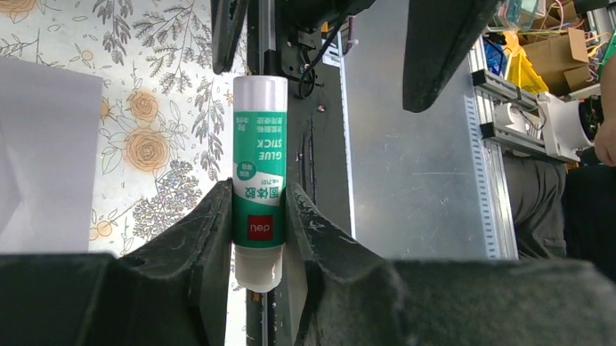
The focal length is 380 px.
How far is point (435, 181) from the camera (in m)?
0.61
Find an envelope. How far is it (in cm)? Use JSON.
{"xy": [6, 173], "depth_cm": 28.1}
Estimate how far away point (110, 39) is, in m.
0.35
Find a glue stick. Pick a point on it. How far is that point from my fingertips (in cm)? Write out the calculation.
Where the fingertips would meet: pixel (258, 191), depth ≈ 14.9 cm
Glue stick: pixel (258, 89), depth ≈ 12.9 cm
Forward = object depth - fingertip depth = 12.9 - 14.9 = -2.0 cm
Right of the fingertips ≈ 0.0 cm
Down from the fingertips ≈ -3.7 cm
Distance = √(forward² + right² + down²) = √((-2.0)² + 0.0² + (-3.7)²) = 4.2 cm
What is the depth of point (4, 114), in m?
0.29
